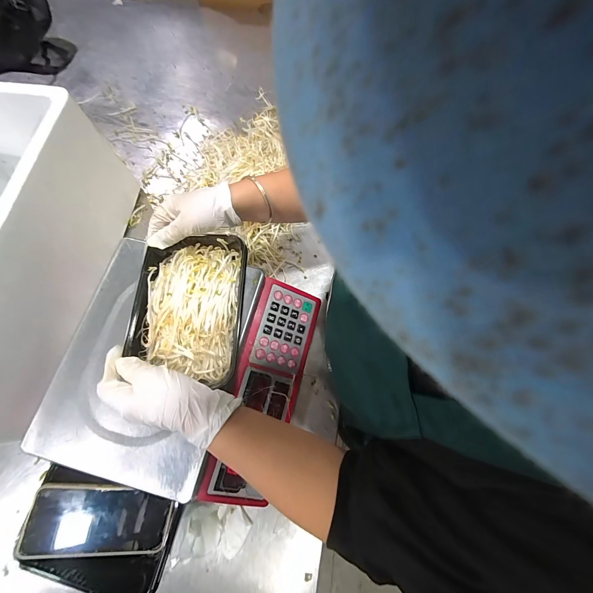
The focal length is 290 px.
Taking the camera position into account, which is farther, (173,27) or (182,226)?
(173,27)

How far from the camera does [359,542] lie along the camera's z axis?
271 millimetres

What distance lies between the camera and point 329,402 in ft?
1.504

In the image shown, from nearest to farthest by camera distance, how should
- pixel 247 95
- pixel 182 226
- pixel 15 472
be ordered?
pixel 182 226
pixel 15 472
pixel 247 95

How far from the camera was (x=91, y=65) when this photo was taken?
724mm

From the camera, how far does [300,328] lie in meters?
0.445

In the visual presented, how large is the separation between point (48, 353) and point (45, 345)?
0.012 m

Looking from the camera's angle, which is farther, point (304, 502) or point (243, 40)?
point (243, 40)

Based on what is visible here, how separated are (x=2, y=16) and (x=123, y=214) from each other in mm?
618

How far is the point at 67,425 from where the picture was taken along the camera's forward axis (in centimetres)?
35.2

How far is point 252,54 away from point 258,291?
0.665m

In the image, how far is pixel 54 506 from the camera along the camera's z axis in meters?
0.359

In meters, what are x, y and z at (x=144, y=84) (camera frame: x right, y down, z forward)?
(-0.362, -0.505, 0.694)

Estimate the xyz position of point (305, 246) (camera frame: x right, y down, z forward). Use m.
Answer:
(0.017, -0.092, 0.543)

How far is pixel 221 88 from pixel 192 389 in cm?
71.4

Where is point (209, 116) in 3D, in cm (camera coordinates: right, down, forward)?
(-19.5, -40.6, 65.6)

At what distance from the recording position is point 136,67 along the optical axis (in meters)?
0.718

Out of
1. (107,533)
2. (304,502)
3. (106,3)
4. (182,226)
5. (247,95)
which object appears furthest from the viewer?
(106,3)

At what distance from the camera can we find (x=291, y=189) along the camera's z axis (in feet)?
1.150

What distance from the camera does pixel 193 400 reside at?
10.42 inches

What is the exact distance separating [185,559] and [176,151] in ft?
2.308

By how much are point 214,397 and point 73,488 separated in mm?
275

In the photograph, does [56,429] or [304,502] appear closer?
[304,502]
